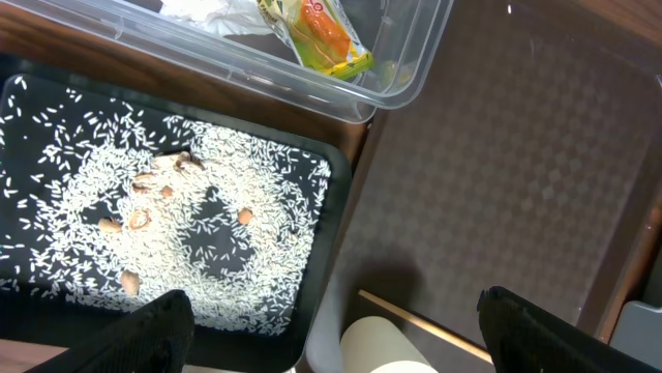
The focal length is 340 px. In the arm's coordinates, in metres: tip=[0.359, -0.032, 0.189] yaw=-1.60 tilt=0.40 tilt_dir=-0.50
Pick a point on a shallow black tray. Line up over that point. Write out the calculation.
Shallow black tray: pixel (37, 321)
Where the gripper would land: (288, 202)
Error right in the image ≈ -0.191 m
Error up in the image ≈ -0.088 m
Image right, in the arm's axes = (cos(yaw), sin(yaw)) = (cos(-1.60), sin(-1.60)) = (-0.029, -1.000)
Image up, in the arm's axes = (-sin(yaw), cos(yaw)) = (1.000, -0.029)
Move = error right × image right + error up × image up = -0.191 × (-0.029, -1.000) + (-0.088) × (1.000, -0.029) = (-0.082, 0.194) m
Target = tip + move = (0.359, -0.032) + (-0.082, 0.194) = (0.277, 0.162) m
Distance to move = √((-0.082)² + 0.194²) = 0.211 m
Lined up before the move (within 0.02 m)? 0.211 ≥ 0.02, so no
